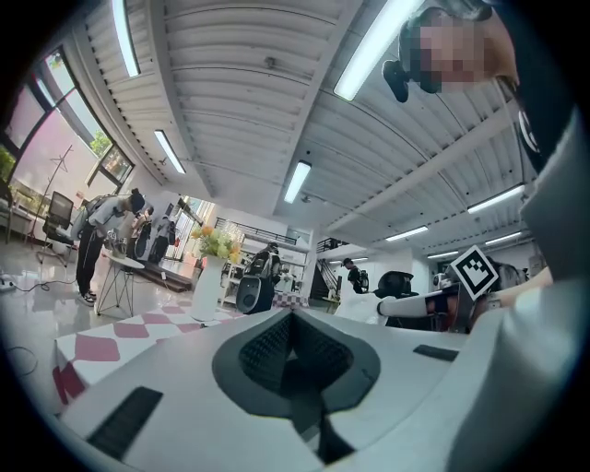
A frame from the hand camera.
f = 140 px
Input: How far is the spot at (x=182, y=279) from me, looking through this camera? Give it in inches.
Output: 122.4 inches
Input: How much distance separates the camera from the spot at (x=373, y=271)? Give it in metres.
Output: 5.244 metres
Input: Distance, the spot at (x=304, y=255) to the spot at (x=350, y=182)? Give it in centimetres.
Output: 257.6 centimetres
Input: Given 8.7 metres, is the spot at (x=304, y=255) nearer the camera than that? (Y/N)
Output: Y
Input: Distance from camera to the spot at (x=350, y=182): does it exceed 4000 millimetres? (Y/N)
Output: N
